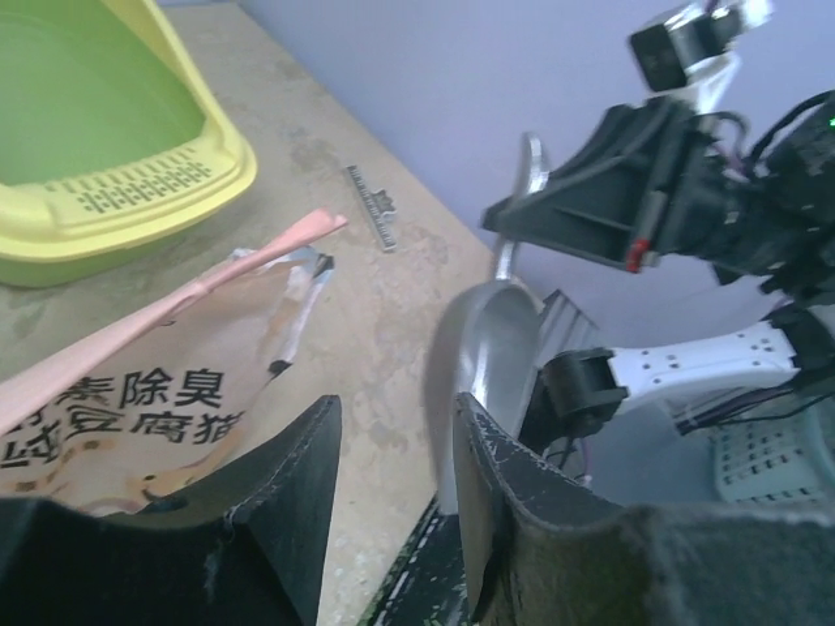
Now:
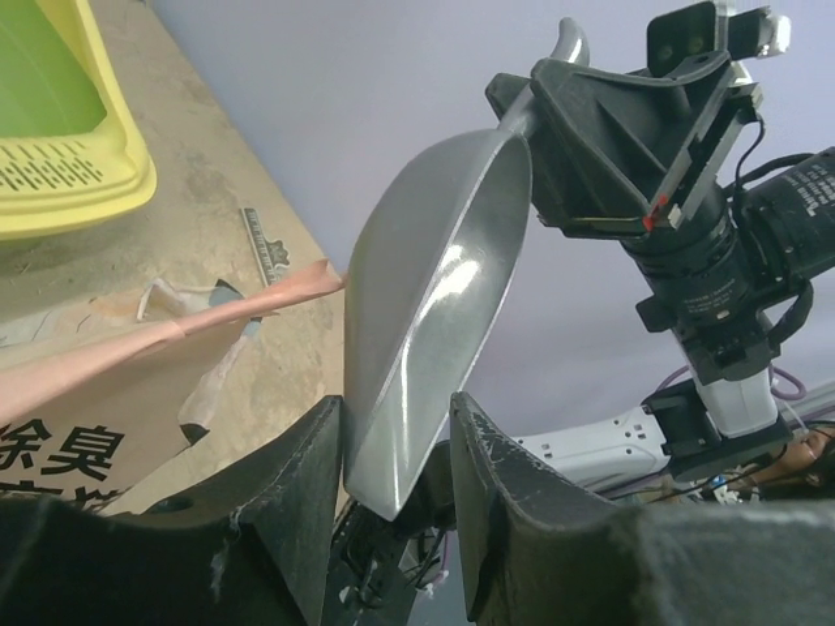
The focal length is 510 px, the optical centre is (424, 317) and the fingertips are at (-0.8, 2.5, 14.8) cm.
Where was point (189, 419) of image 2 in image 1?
[279, 356]
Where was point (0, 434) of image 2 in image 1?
[138, 380]
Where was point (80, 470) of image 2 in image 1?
[200, 401]
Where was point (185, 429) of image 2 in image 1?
[274, 365]
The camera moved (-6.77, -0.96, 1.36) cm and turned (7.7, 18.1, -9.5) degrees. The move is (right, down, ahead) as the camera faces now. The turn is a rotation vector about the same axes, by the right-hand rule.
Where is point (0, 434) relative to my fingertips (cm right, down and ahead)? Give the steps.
Match in image 1: (138, 380)
Lens distortion: small
With the camera's turn undone = (138, 380) rotated by (-7.7, -18.1, 9.5) degrees = (-158, 400)
Shift in x = -158 - 0 = -158 px
Pixels from centre = -158 - 424 = -582 px
Depth = (focal length · move right - pixels from centre · move ahead) / shift = (510 · (-6.77) - (-582) · 1.36) / (-158) = (-3452.7 - (-791.52)) / (-158) = -2661.18 / (-158) = 16.8 cm
Right of the camera ≈ -14.2 cm
Down from the camera ≈ 3.9 cm
Offset = (right, down, depth) - fingertips = (-14.2, 3.9, 16.8) - (-0.8, 2.5, 14.8) = (-13.4, 1.4, 2.0) cm
Between the fingers? no
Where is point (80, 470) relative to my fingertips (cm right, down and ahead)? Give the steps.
Match in image 1: (200, 401)
Lens distortion: small
With the camera's turn undone = (200, 401) rotated by (-7.7, -18.1, 9.5) degrees = (-66, 438)
Shift in x = -66 - 80 = -146 px
Pixels from centre = -66 - 424 = -490 px
Depth = (focal length · move right - pixels from centre · move ahead) / shift = (510 · (-6.77) - (-490) · 1.36) / (-146) = (-3452.7 - (-666.4)) / (-146) = -2786.3 / (-146) = 19.1 cm
Right of the camera ≈ -13.1 cm
Down from the camera ≈ 5.8 cm
Offset = (right, down, depth) - fingertips = (-13.1, 5.8, 19.1) - (-0.8, 2.5, 14.8) = (-12.3, 3.3, 4.3) cm
Between the fingers? no
